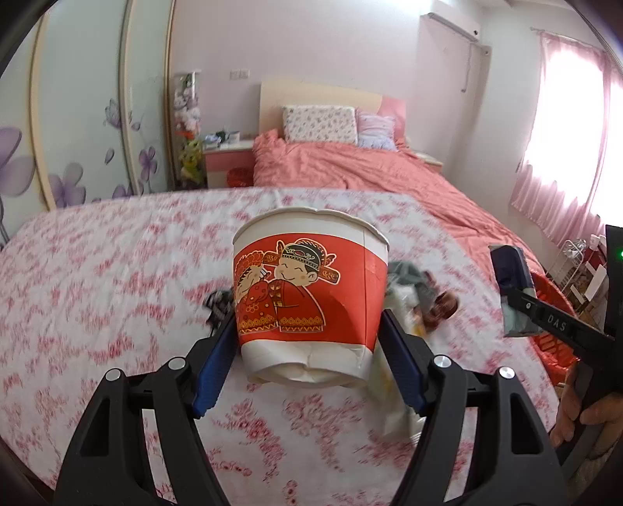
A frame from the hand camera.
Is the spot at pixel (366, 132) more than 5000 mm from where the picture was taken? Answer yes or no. no
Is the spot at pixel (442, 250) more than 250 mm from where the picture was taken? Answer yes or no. yes
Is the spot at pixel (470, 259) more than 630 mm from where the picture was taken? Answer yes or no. no
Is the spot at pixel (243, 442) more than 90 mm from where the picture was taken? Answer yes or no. yes
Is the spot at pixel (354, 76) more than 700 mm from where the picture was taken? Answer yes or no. yes
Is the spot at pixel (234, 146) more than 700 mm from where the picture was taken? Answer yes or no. yes
